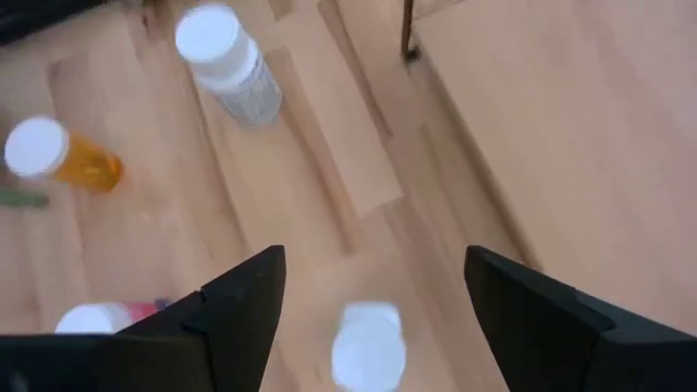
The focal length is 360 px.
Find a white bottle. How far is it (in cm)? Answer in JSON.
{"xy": [216, 47], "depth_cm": 22.7}
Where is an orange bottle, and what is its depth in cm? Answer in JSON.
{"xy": [47, 151], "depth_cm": 25.8}
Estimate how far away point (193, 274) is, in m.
0.29
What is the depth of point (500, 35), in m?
0.26
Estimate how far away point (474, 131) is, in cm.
25.0
